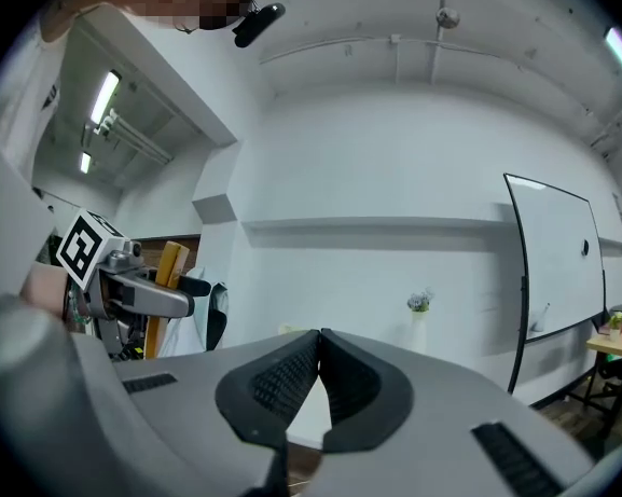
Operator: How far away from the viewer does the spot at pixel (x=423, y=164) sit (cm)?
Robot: About 86.2 cm.
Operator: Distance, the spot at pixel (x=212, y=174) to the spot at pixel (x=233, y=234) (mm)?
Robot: About 540 mm.
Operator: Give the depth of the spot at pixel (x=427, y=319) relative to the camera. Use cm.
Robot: About 79.0 cm.
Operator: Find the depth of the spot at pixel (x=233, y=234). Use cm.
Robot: About 111.0 cm.
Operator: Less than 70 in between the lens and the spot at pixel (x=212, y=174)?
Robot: Yes.
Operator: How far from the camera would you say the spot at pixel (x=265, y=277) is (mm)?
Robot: About 1171 mm.
